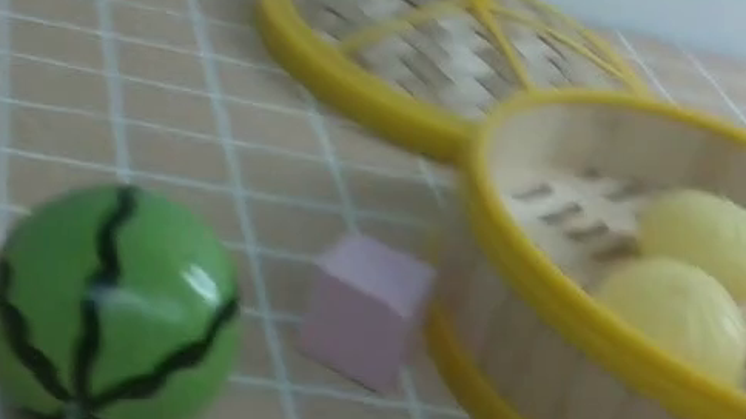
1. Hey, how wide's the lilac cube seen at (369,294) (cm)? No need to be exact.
4
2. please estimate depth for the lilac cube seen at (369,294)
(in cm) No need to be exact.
47
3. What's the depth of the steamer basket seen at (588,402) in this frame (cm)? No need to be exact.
46
